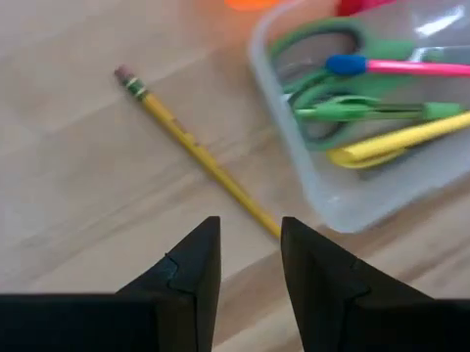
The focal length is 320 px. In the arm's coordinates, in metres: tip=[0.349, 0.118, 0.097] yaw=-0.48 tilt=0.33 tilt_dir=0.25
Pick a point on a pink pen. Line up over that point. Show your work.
Pink pen: at (429, 67)
Where the gripper would land: (205, 190)
Gap right in the picture: about 0.137 m
Gap up in the picture: about 0.077 m
Picture right, in the arm's axes = (cos(yaw), sin(yaw)) = (cos(-0.48), sin(-0.48)) = (0.887, -0.462)
Picture up, in the arm's axes = (-sin(yaw), cos(yaw)) = (0.462, 0.887)
Move = gap right * picture right + gap up * picture up = 0.137 * (0.887, -0.462) + 0.077 * (0.462, 0.887) = (0.157, 0.005) m
Target = tip + move = (0.349, 0.118) + (0.157, 0.005) = (0.506, 0.123) m
Distance to move = sqrt(0.157^2 + 0.005^2) = 0.157 m
Lined up before moving (within 0.02 m)? 0.157 >= 0.02, so no
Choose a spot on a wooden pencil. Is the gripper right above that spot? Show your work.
Wooden pencil: at (196, 152)
Where the gripper would land: (205, 190)
Gap right in the picture: about -0.006 m
Gap up in the picture: about 0.025 m
Picture right, in the arm's axes = (cos(yaw), sin(yaw)) = (cos(-0.48), sin(-0.48)) = (0.887, -0.462)
Picture up, in the arm's axes = (-sin(yaw), cos(yaw)) = (0.462, 0.887)
Move = gap right * picture right + gap up * picture up = -0.006 * (0.887, -0.462) + 0.025 * (0.462, 0.887) = (0.006, 0.025) m
Target = tip + move = (0.349, 0.118) + (0.006, 0.025) = (0.355, 0.143) m
Distance to move = sqrt(0.006^2 + 0.025^2) = 0.026 m
Lined up (within 0.02 m)? 0.026 >= 0.02, so no
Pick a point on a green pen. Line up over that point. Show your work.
Green pen: at (371, 110)
Where the gripper would land: (205, 190)
Gap right in the picture: about 0.101 m
Gap up in the picture: about 0.050 m
Picture right, in the arm's axes = (cos(yaw), sin(yaw)) = (cos(-0.48), sin(-0.48)) = (0.887, -0.462)
Picture up, in the arm's axes = (-sin(yaw), cos(yaw)) = (0.462, 0.887)
Move = gap right * picture right + gap up * picture up = 0.101 * (0.887, -0.462) + 0.050 * (0.462, 0.887) = (0.113, -0.002) m
Target = tip + move = (0.349, 0.118) + (0.113, -0.002) = (0.462, 0.116) m
Distance to move = sqrt(0.113^2 + (-0.002)^2) = 0.113 m
Lined up before moving (within 0.02 m)? 0.113 >= 0.02, so no
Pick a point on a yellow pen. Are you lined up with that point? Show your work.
Yellow pen: at (425, 132)
Where the gripper would land: (205, 190)
Gap right in the picture: about 0.143 m
Gap up in the picture: about 0.037 m
Picture right, in the arm's axes = (cos(yaw), sin(yaw)) = (cos(-0.48), sin(-0.48)) = (0.887, -0.462)
Picture up, in the arm's axes = (-sin(yaw), cos(yaw)) = (0.462, 0.887)
Move = gap right * picture right + gap up * picture up = 0.143 * (0.887, -0.462) + 0.037 * (0.462, 0.887) = (0.144, -0.033) m
Target = tip + move = (0.349, 0.118) + (0.144, -0.033) = (0.493, 0.085) m
Distance to move = sqrt(0.144^2 + (-0.033)^2) = 0.148 m
Lined up (within 0.02 m)? 0.148 >= 0.02, so no
